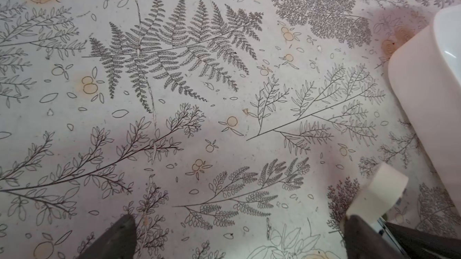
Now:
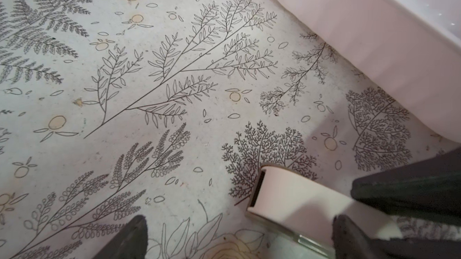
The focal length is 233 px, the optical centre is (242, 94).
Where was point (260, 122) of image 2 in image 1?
[356, 179]
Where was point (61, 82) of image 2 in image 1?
[236, 90]
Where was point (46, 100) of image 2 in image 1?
[227, 101]
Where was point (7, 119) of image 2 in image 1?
[204, 105]
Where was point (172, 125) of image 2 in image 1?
[300, 155]
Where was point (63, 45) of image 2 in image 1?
[240, 61]
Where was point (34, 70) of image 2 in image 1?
[221, 74]
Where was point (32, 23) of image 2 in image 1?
[223, 34]
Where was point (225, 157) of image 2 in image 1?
[328, 195]
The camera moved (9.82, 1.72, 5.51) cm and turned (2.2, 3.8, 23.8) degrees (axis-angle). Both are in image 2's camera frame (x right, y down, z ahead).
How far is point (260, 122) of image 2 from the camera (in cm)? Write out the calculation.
In image 1: (356, 179)
Lens distortion: small, but non-square pixels can throw off triangulation
Depth by eye ≈ 15.8 cm
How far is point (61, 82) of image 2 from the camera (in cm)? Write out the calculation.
In image 1: (236, 90)
Lens distortion: small
Without the rotation = (236, 90) rotated by (-2.2, -3.8, -23.8) degrees = (222, 105)
Disparity in x = 222 - 61 = 161 px
Pixels from centre = 222 - 242 = -20 px
Depth = (focal length * move right - pixels from centre * move ahead) / disparity = (233 * 9.82 - (-20) * 5.51) / 161 = (2288.06 - (-110.2)) / 161 = 2398.26 / 161 = 14.9 cm
